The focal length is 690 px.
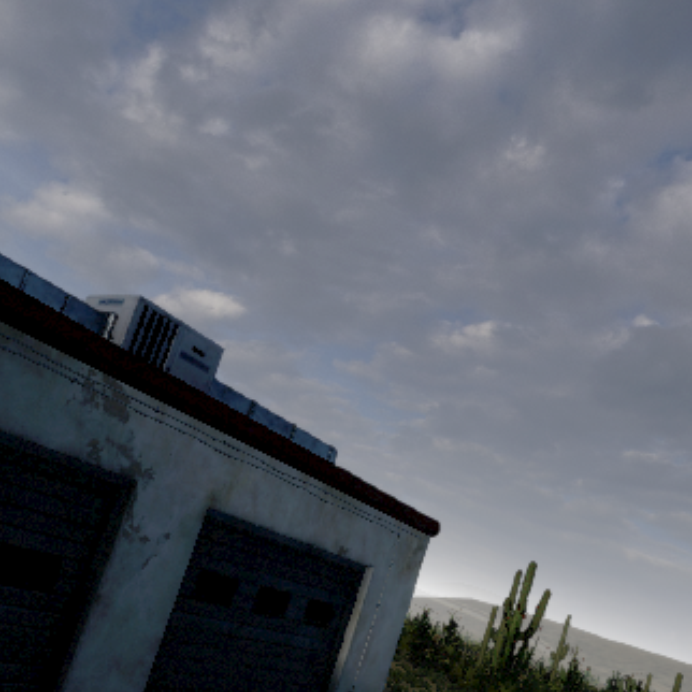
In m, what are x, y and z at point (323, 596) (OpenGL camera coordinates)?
(-0.33, -3.45, -9.06)

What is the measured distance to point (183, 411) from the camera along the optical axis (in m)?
6.60

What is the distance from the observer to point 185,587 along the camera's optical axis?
7.02 meters

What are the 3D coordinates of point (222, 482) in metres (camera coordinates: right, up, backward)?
(-1.35, -1.49, -7.15)

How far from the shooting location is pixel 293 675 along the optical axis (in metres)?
8.64

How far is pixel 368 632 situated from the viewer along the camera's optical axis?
973 cm

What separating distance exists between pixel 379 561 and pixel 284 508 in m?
2.48

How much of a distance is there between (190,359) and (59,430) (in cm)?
250

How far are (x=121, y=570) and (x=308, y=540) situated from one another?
2.86m

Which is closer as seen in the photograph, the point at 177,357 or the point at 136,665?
the point at 136,665

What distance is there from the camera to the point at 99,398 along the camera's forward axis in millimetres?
5872

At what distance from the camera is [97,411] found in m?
5.86

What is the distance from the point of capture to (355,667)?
9.53 meters

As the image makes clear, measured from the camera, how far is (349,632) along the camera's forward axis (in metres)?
9.43

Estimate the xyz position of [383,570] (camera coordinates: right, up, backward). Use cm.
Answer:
(52, -335, -994)

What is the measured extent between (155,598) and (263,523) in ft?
5.38

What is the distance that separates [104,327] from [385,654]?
259 inches

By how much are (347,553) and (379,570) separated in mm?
958

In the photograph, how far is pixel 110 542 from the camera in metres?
6.10
